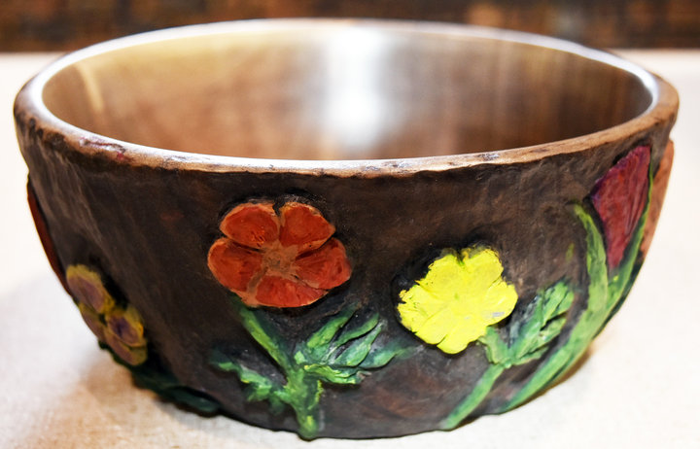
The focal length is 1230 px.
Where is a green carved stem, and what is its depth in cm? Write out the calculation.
Position in the image: (596, 306)
Endpoints: (508, 409), (650, 178)
Size in pixels = √((650 − 508)² + (409 − 178)²) = 271 px
True size ≈ 10.6 cm
Depth = focal length × true size ÷ size in pixels = 1230 × 10.6 ÷ 271 = 48.1 cm
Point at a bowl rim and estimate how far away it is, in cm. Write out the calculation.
Position in the image: (335, 169)
Endpoints: (15, 111), (676, 101)
Size in pixels = √((676 − 15)² + (111 − 101)²) = 661 px
True size ≈ 23.1 cm
Depth = focal length × true size ÷ size in pixels = 1230 × 23.1 ÷ 661 = 43.0 cm
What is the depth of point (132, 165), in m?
0.414
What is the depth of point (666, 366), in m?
0.542
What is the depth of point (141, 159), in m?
0.413
